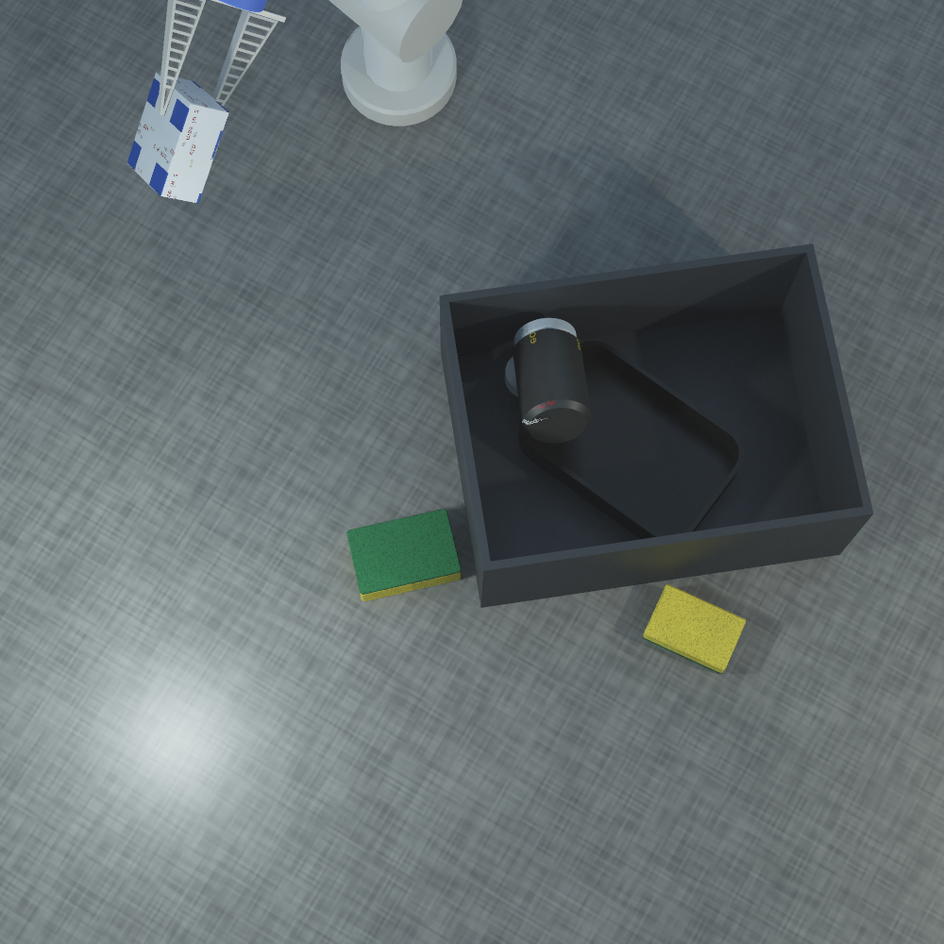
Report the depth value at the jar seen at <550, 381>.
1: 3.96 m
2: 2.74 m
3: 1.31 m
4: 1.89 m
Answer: 4
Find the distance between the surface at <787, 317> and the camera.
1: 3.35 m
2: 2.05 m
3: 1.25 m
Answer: 2
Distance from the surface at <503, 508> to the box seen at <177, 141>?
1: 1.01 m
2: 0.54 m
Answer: 2
